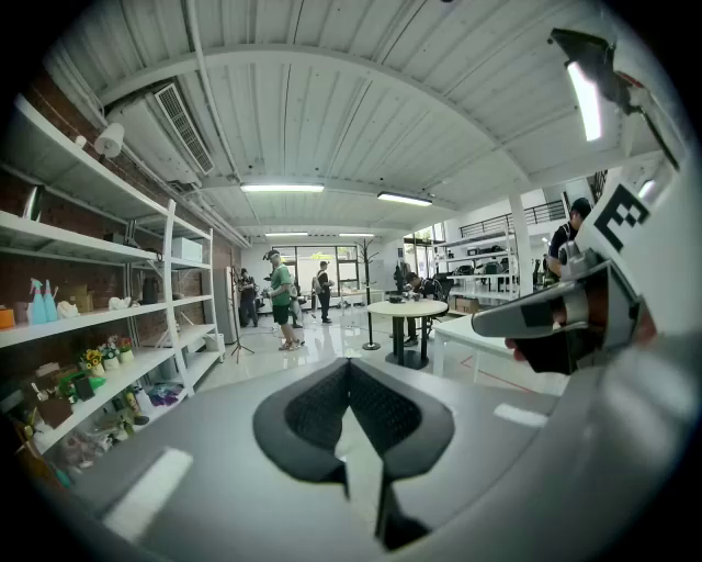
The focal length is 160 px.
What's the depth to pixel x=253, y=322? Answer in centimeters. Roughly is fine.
404
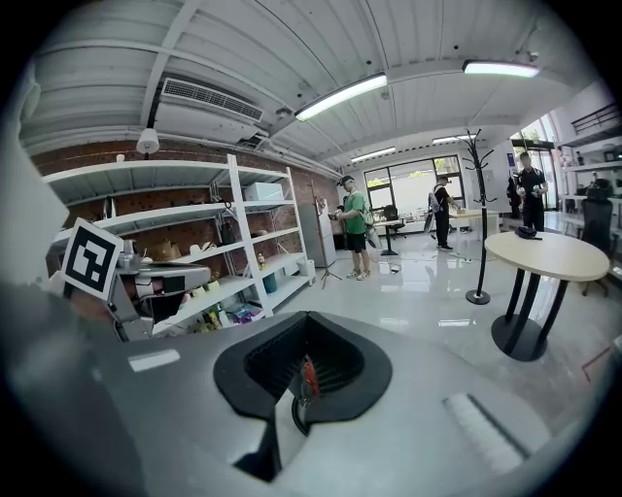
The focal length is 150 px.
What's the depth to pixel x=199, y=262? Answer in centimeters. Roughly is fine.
157
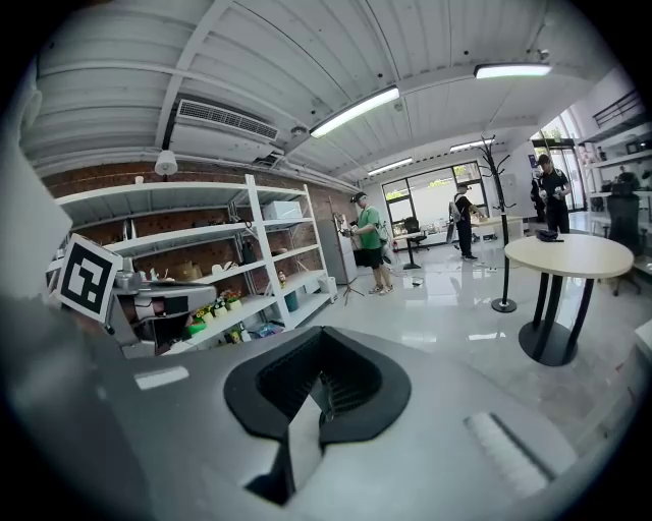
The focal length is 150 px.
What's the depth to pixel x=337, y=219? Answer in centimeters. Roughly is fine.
230
